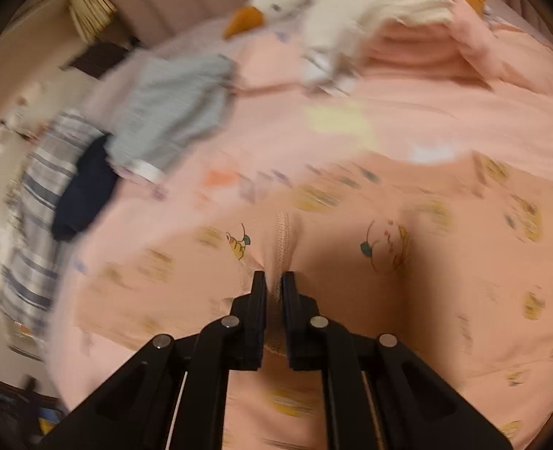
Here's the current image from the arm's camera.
The peach garment at (383, 239) nearer to the lens than the spot at pixel (222, 291)?
=> Yep
How far apart are the spot at pixel (266, 177) and the peach garment at (383, 239) in real space, point to point, in cm? Digits only.
=> 12.8
Is the separation between the spot at pixel (232, 237) and the camera under 40 centimetres?
=> Yep
Of the spot at pixel (266, 177) and the spot at pixel (129, 142), which has the smaller depth?
=> spot at pixel (266, 177)
Give an estimate of the distance between the spot at pixel (222, 291) and the spot at pixel (232, 237). In cm, please. Digits only.
=> 5.0
What's the distance to the spot at pixel (174, 207) from the camera position, in cm? Digits only.
=> 25.3
Distance between the spot at pixel (129, 142) and the spot at pixel (197, 325) please
In cm, please. Digits only.
=> 35.6
Using depth, how far is the spot at pixel (314, 195) from the spot at pixel (174, 207), in cm? Digits only.
=> 17.0
